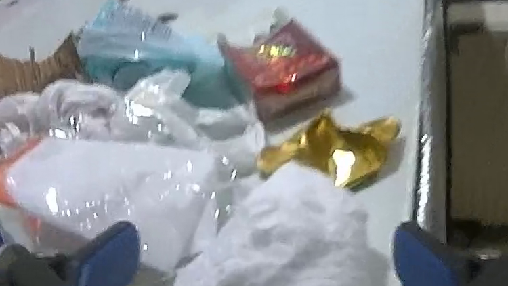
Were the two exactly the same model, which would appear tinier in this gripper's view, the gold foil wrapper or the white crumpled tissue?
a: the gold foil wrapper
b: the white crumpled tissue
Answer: a: the gold foil wrapper
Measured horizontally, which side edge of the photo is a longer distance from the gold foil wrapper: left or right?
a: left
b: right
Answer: a: left
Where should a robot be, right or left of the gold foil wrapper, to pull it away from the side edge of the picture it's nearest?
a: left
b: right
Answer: a: left
